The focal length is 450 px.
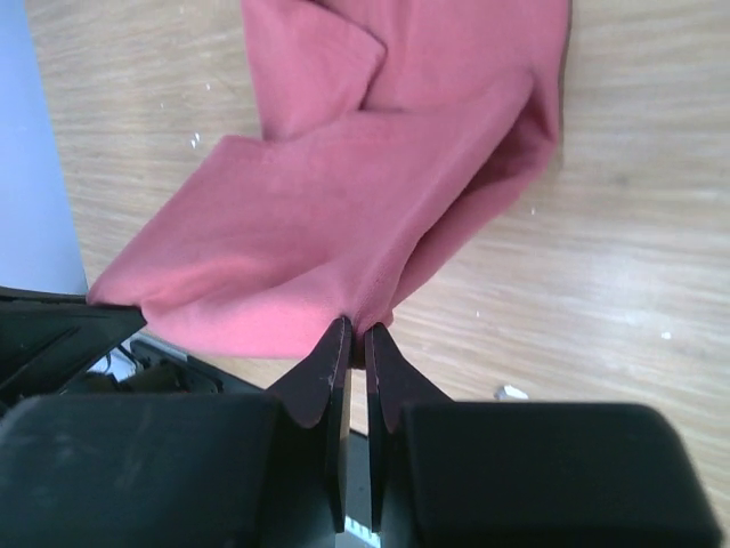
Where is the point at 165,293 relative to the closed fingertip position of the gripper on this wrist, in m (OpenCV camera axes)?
(-0.115, -0.006, 0.111)

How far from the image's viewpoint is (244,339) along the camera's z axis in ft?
0.666

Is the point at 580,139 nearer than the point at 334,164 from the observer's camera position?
Yes

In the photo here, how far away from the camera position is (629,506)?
30mm

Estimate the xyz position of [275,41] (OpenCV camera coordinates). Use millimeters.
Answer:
(-65, -166, 318)

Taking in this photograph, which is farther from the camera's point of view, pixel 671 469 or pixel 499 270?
pixel 499 270

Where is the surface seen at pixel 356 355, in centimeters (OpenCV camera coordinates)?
(-0.3, 2.5, 13.5)

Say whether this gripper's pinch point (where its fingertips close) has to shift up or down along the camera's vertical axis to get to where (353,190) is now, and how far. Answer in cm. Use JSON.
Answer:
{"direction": "up", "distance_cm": 7.2}

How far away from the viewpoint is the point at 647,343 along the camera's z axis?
0.844 ft

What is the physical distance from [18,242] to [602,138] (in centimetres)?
79.5

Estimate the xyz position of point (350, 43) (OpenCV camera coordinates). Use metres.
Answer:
(-0.010, -0.148, 0.287)

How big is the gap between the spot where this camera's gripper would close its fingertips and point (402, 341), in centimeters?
21.9

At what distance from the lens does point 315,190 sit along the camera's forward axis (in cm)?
30.5

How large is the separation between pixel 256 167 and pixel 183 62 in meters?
0.176

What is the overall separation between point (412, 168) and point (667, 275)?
154mm

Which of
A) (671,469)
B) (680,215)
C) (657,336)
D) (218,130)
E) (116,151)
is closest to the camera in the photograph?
(671,469)

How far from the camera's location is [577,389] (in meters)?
0.289

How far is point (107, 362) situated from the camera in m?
0.699

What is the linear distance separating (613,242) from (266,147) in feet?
0.808

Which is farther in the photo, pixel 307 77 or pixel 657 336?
pixel 307 77

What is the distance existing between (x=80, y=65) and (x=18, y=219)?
0.940 ft

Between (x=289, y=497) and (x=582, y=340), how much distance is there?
10.57 inches

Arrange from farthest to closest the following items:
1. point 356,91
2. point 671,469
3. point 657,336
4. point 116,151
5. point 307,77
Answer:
point 116,151
point 307,77
point 356,91
point 657,336
point 671,469

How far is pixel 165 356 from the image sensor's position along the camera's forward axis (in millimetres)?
599

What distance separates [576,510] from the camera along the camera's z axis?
0.097ft

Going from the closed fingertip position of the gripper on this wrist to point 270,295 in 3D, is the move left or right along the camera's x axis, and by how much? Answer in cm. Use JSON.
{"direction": "left", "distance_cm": 3.6}

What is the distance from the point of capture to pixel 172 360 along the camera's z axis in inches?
23.24
